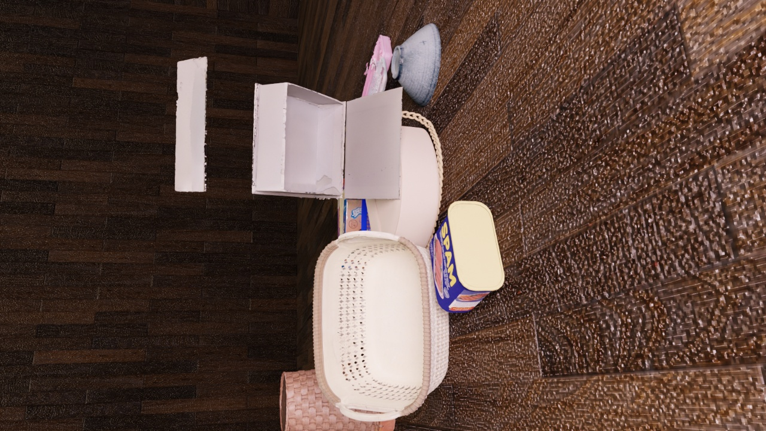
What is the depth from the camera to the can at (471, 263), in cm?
68.4
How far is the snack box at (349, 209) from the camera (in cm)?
131.1
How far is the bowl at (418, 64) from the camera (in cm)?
92.6
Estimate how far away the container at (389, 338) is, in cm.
78.0
